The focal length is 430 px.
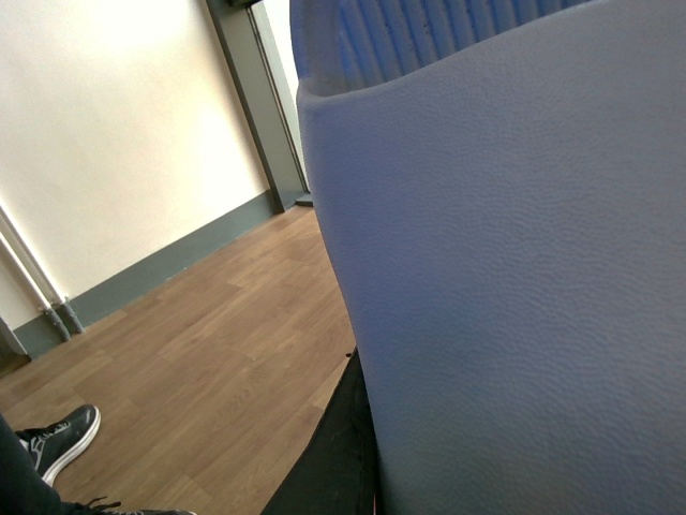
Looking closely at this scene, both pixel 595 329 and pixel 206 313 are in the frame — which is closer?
pixel 595 329

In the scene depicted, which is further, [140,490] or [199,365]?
[199,365]

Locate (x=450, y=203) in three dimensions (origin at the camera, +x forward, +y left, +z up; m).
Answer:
(0.063, -0.016, 0.009)

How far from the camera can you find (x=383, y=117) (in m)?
0.065

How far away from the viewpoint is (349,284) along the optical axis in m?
0.072

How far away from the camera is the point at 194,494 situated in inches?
32.23

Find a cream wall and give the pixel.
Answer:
(119,129)

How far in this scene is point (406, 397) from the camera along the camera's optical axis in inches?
2.68

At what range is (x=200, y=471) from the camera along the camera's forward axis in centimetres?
86.5

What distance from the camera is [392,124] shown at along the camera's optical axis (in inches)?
2.56

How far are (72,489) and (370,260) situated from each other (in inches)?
45.13

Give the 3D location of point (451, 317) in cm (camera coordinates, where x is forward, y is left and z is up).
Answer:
(6.3, -1.6, -0.8)

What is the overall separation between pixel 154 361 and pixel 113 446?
1.021ft

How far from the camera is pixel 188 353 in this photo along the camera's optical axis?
127.0cm

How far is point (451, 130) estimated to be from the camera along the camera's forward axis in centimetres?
6.3

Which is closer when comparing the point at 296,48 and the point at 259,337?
the point at 296,48

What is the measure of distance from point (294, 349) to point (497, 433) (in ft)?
3.710

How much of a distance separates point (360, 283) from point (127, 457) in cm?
110.2

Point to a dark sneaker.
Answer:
(59, 438)
